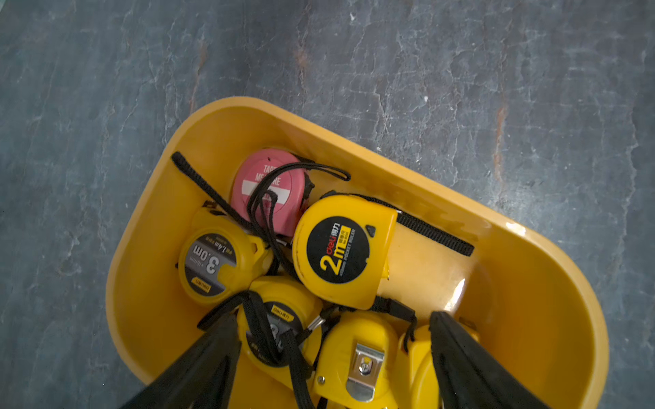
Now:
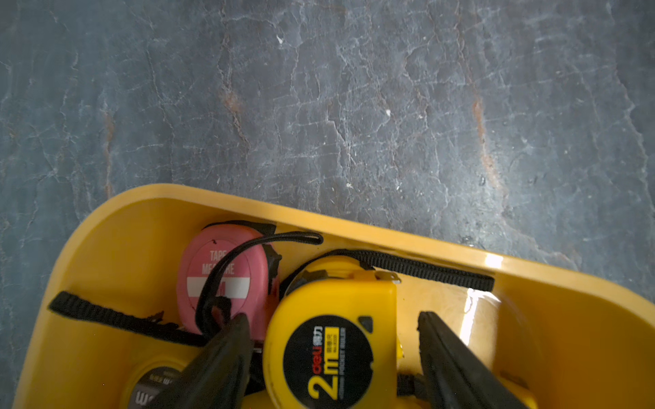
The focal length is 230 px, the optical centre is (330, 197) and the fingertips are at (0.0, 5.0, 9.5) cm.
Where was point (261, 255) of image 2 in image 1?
[301, 177]
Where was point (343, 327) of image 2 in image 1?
[354, 228]
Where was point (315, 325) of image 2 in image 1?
[335, 222]
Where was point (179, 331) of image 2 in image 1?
[235, 212]
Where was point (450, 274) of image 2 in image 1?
[441, 234]
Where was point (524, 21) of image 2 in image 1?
[563, 50]
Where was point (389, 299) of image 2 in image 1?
[390, 219]
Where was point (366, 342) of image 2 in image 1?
[367, 243]
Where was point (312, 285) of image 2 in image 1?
[340, 196]
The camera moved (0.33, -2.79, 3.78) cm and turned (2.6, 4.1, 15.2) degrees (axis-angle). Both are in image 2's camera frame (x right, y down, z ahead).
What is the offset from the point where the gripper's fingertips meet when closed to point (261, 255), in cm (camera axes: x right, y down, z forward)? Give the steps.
Match in image 1: (301, 177)
Lens distortion: small, but non-square pixels can throw off triangulation
Depth by eye ≈ 12.3 cm
Right of the camera ≈ -3.7 cm
Down from the camera ≈ 2.9 cm
From the fingertips = (right, down, depth) − fingertips = (-3.7, 2.9, 12.3) − (0.0, 5.0, 9.5) = (-3.7, -2.1, 2.8) cm
Between the fingers? no
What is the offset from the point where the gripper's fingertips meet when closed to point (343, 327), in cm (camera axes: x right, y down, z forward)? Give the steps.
Match in image 1: (354, 228)
Lens distortion: small
Without the rotation = (354, 228) rotated by (-2.6, -4.1, -15.2) degrees = (346, 233)
Shift in y = 233 − 327 = -94 px
Pixels from centre = 233 − 197 = 36 px
Depth = (focal length × move down − pixels from centre × move ahead) / shift = (230 × (-2.79) − 36 × 3.78) / (-94) = (-641.7 − 136.08) / (-94) = -777.78 / (-94) = 8.3 cm
Right of the camera ≈ 0.4 cm
Down from the camera ≈ 4.4 cm
From the fingertips = (right, down, depth) − fingertips = (0.4, 4.4, 8.3) − (0.0, 5.0, 9.5) = (0.4, -0.6, -1.2) cm
Between the fingers? maybe
